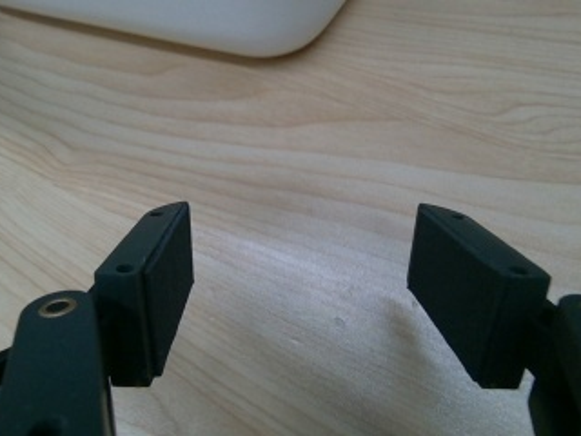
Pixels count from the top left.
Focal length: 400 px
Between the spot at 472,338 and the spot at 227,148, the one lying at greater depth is the spot at 227,148.
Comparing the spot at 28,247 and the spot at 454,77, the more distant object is the spot at 454,77.
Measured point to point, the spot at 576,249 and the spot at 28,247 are 18 centimeters apart.
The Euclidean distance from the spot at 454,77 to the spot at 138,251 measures 15 centimeters.
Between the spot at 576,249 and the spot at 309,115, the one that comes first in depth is the spot at 576,249.
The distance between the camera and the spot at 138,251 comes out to 7 centimeters.
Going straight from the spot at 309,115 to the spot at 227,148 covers 4 centimeters.
